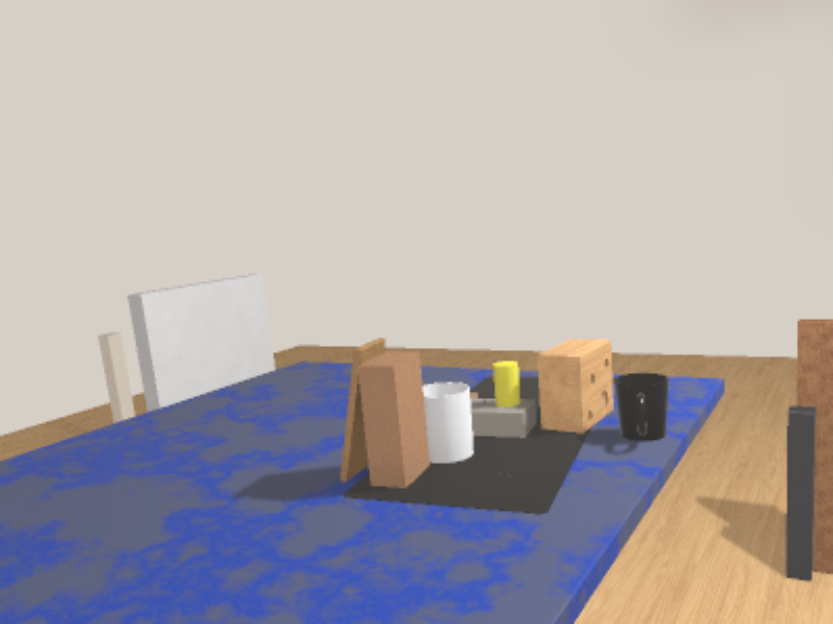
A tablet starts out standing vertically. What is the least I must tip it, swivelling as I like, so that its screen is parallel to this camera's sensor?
8 deg

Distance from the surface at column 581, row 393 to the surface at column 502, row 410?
121 mm

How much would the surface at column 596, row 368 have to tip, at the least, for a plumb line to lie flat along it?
1 deg

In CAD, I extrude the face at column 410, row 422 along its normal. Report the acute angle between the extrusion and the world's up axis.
90 deg

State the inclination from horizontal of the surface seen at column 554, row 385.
90 deg

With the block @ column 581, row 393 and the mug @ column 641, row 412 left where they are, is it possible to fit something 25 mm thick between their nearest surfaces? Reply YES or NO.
YES

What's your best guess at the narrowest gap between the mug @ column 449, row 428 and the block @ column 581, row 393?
130 mm

